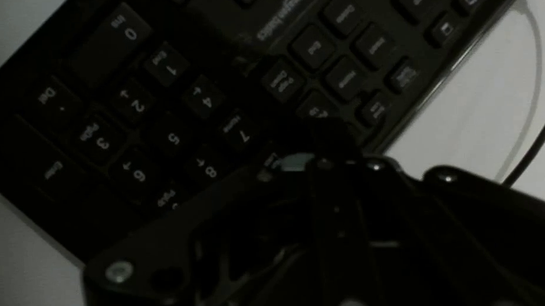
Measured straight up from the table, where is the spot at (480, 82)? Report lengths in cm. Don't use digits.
zero centimetres
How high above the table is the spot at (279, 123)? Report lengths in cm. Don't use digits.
two centimetres
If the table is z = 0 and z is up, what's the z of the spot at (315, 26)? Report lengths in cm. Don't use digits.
two centimetres
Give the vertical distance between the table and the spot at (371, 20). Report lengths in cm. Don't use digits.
two centimetres
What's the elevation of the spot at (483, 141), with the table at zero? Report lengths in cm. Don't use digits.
zero centimetres
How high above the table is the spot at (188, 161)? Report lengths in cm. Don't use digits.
two centimetres
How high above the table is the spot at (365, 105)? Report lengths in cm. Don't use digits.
two centimetres
